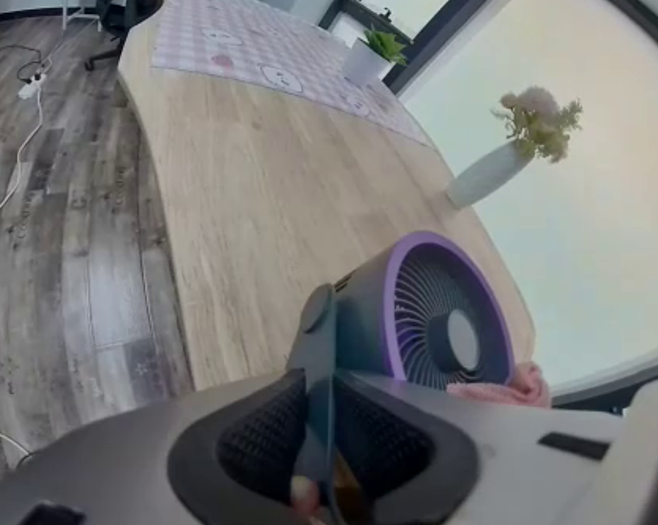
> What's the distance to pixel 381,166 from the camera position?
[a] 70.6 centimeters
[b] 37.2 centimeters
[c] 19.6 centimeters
b
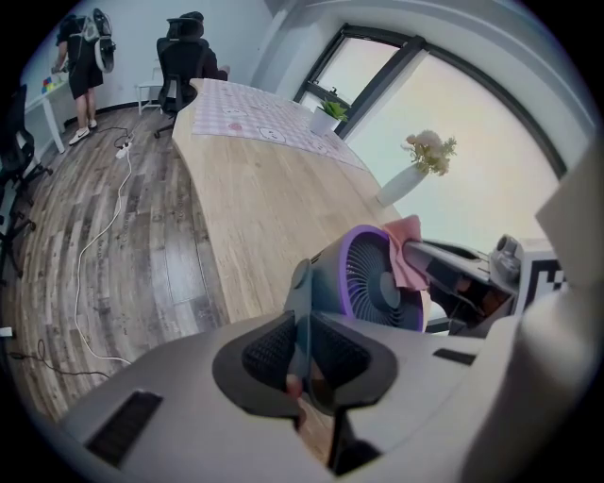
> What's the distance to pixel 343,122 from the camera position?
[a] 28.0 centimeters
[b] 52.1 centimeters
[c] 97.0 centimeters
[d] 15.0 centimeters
c
